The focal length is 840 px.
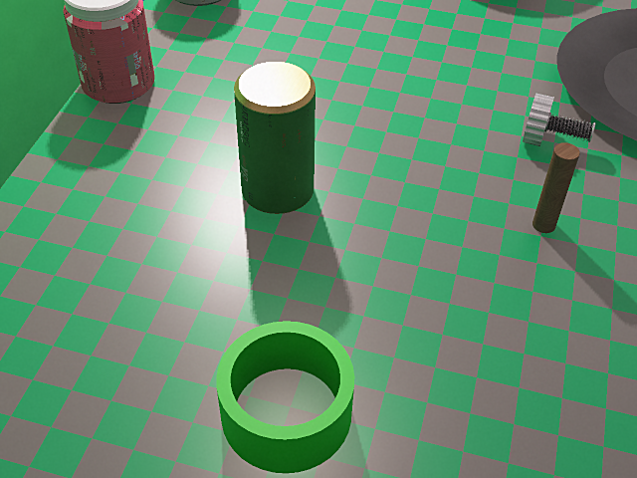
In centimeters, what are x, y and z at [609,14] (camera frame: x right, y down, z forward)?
(32.4, -25.0, 94.0)

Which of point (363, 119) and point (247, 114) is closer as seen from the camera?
point (247, 114)

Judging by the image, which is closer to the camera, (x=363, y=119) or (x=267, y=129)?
(x=267, y=129)

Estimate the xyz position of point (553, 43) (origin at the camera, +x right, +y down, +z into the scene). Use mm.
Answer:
(260, -216, 932)

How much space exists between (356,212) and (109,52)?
0.922 feet

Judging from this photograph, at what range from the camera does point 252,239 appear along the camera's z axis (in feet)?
2.40

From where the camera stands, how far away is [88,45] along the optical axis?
0.79 meters

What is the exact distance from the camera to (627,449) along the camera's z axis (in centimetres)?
60.3

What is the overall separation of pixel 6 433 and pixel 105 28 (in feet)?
1.24

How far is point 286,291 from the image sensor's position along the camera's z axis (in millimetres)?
694

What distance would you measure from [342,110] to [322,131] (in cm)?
3.9

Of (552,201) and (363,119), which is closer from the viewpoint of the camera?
(552,201)

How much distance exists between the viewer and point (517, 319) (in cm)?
67.8

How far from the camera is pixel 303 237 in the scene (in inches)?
28.90

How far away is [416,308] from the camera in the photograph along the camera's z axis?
68.4cm

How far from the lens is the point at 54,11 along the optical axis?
141.6 centimetres

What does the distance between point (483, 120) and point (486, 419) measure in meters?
0.34

